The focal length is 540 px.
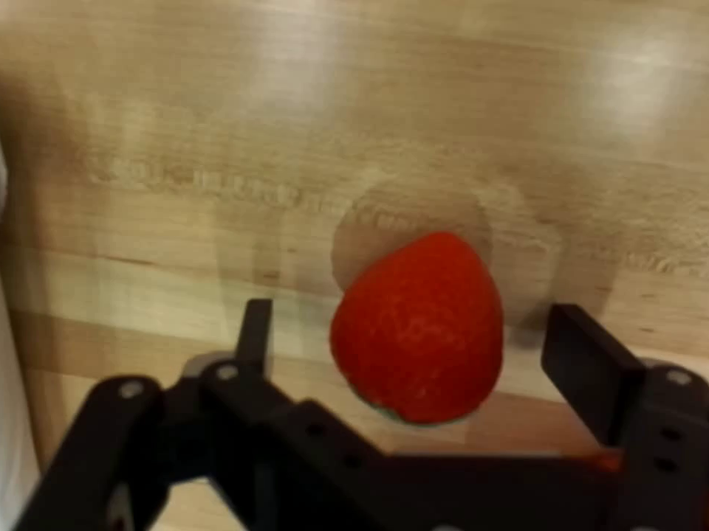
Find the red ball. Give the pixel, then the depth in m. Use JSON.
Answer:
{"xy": [421, 331], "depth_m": 0.123}

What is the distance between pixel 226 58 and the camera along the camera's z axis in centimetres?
13.5

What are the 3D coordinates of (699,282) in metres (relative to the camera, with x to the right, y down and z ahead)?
(0.096, 0.005, 0.160)

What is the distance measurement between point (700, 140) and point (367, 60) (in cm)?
8.4

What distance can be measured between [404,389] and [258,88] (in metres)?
0.08

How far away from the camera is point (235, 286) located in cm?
16.9

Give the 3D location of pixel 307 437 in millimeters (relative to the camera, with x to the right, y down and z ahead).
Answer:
(-8, 28, 88)

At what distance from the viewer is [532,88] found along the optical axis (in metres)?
0.14

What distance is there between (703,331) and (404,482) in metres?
0.13

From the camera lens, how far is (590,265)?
158mm

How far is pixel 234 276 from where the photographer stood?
0.548 ft

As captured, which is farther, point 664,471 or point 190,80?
point 190,80

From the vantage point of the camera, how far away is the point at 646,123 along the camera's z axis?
139 millimetres

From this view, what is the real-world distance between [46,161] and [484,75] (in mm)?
123

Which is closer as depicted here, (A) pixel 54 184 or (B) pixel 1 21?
(B) pixel 1 21

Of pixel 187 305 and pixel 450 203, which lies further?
pixel 187 305

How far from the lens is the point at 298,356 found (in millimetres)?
182

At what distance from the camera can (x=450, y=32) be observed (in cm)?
13.0
